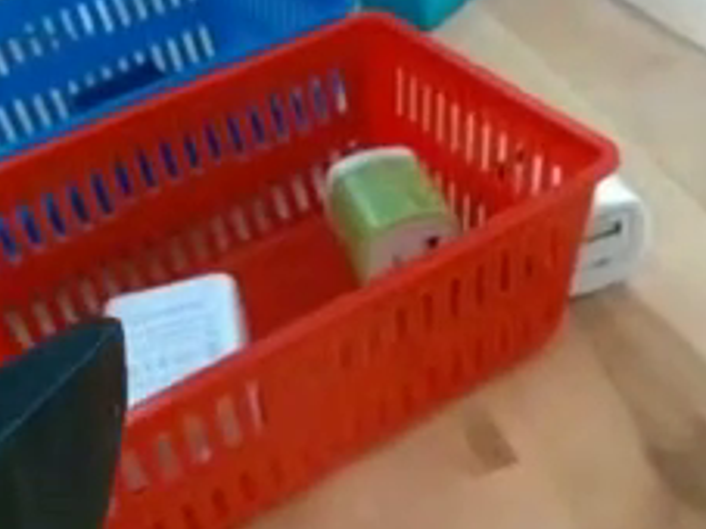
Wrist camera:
1. From where this photo was taken, how far away is pixel 704,150? Use cm. A rough figure will do.
33
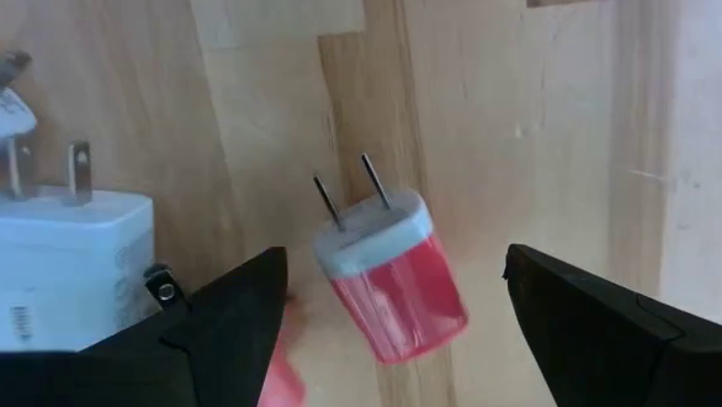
2. From where this photo was taken, how far away is pixel 492,42? Use cm. A rough figure will do.
11
